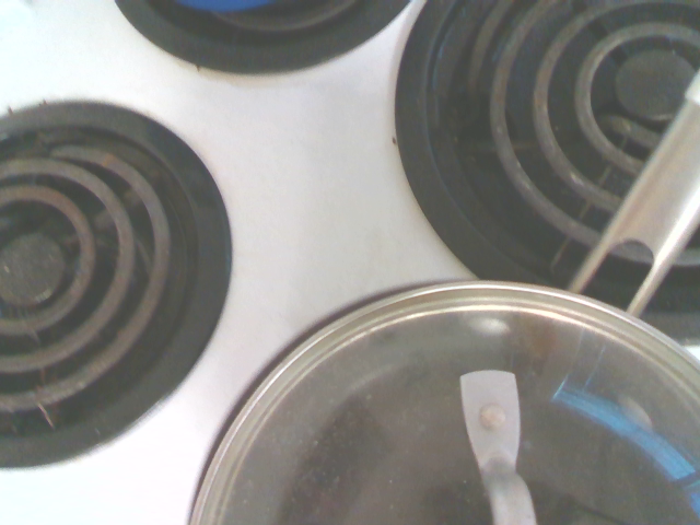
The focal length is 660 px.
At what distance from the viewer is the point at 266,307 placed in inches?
12.32

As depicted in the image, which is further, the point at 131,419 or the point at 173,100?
the point at 173,100

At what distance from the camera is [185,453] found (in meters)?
0.296

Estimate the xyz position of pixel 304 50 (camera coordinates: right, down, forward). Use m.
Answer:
(-0.024, -0.107, 0.345)

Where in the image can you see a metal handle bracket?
(492,420)

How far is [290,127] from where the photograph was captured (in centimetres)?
34.0

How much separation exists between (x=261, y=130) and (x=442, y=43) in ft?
0.334

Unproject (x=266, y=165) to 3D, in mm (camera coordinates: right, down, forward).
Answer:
(-43, -46, 335)

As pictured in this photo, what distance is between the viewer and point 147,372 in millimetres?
305

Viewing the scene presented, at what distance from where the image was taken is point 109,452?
29.9cm

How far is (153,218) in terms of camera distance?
1.051 ft

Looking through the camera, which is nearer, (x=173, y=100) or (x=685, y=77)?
(x=685, y=77)

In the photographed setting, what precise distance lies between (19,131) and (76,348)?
123 millimetres

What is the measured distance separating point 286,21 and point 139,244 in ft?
0.441

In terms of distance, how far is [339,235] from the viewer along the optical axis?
321mm

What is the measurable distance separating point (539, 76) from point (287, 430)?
0.200m

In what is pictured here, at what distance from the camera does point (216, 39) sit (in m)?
0.350
